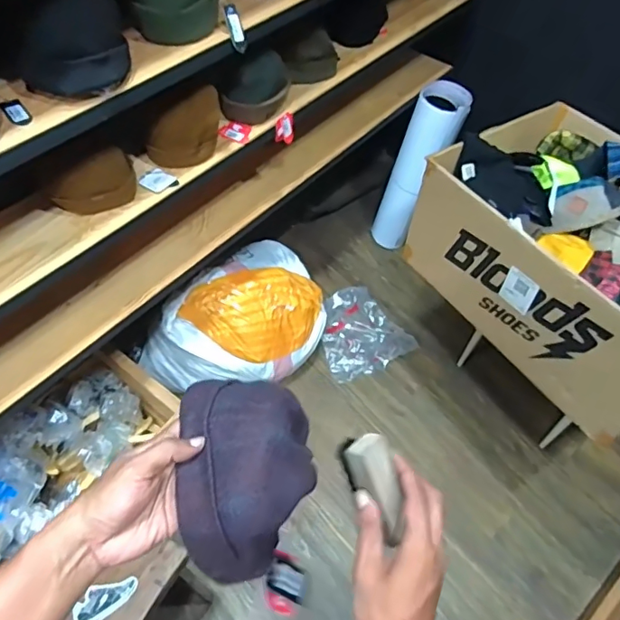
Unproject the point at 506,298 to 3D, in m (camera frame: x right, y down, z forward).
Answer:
(0.448, -0.026, 1.189)

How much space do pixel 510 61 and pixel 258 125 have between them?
3.101 ft

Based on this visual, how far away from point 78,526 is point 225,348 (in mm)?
1056

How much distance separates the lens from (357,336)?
5.867 feet

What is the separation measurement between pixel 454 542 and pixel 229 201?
111.7 cm

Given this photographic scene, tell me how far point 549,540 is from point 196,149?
1.384m

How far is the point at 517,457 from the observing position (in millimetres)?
1609

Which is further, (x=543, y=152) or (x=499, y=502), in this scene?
(x=499, y=502)

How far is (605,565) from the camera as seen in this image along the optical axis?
143.8 centimetres

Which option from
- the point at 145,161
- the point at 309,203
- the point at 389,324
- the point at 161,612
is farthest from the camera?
the point at 309,203

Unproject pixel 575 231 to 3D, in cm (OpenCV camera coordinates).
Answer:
(61.1, -18.0, 120.0)

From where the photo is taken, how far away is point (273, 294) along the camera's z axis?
58.55 inches

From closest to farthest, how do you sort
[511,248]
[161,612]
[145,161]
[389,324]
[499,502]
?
[145,161] → [511,248] → [161,612] → [499,502] → [389,324]

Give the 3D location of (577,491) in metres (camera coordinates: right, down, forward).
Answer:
(0.796, 0.540, 1.555)

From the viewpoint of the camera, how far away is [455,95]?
1.579 metres

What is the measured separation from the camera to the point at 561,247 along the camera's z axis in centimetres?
116.3

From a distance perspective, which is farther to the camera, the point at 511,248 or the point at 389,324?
the point at 389,324

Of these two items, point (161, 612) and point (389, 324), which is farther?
point (389, 324)

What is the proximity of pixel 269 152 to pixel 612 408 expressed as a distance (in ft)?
3.399

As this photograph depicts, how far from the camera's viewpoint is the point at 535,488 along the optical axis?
1549mm

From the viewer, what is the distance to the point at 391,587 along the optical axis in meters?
0.400

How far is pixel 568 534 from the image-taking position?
4.903 ft

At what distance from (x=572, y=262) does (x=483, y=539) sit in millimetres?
820
